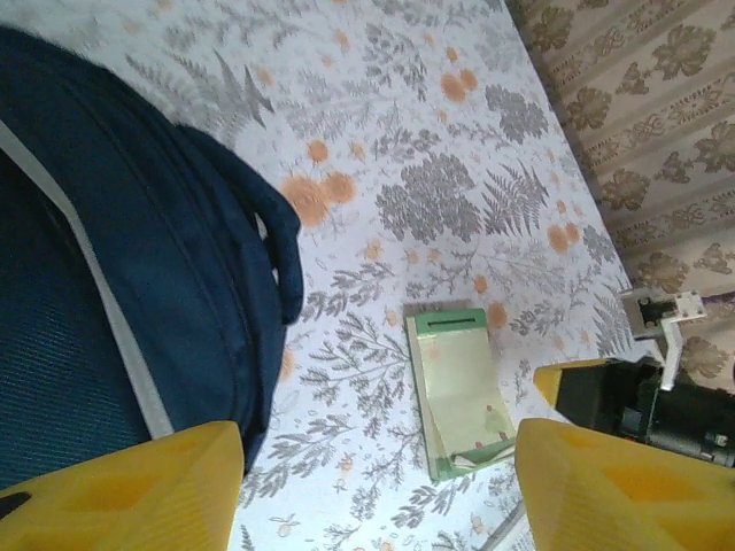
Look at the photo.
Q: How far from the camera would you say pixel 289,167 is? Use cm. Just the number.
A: 39.3
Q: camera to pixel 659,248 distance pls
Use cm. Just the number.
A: 67.9
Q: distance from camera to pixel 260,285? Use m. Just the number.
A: 0.260
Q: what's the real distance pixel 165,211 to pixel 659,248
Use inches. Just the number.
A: 27.9
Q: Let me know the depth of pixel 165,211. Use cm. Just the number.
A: 23.3
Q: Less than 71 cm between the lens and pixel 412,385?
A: yep
